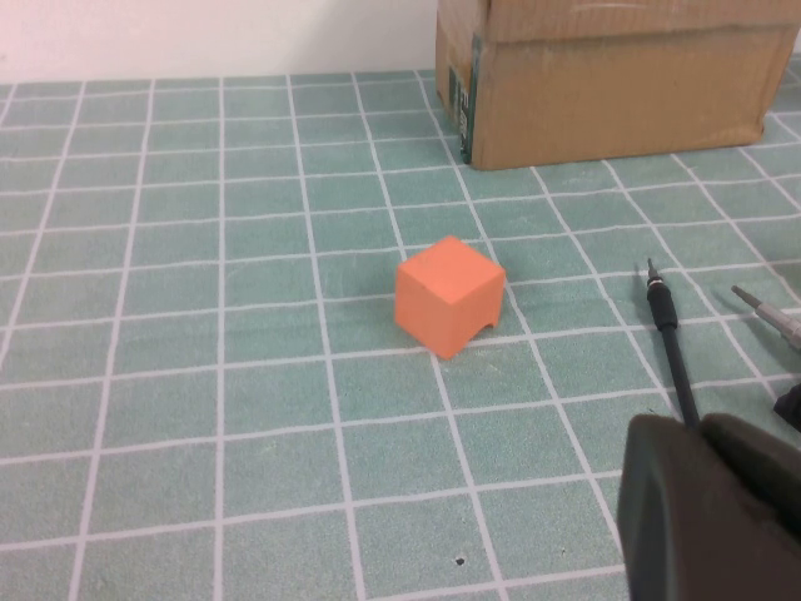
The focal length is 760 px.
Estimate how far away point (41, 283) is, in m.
0.387
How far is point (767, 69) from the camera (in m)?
0.464
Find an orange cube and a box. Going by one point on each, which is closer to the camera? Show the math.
Orange cube: at (448, 287), depth: about 33.3 cm
Box: at (546, 82), depth: about 44.1 cm
Compare the depths: 33.3 < 44.1
Closer to the camera: orange cube
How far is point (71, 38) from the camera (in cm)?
54.5
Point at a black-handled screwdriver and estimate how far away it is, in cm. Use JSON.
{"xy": [660, 299], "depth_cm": 37.4}
